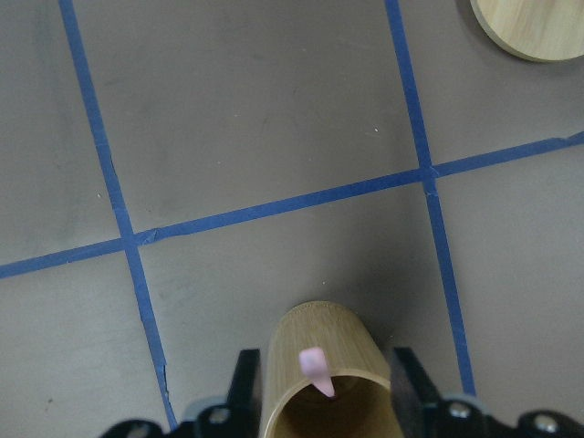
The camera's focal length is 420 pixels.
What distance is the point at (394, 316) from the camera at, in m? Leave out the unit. 0.339
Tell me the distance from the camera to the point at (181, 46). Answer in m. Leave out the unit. 0.317
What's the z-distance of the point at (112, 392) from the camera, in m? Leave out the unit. 0.338
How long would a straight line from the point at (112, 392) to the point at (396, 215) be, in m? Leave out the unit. 0.266
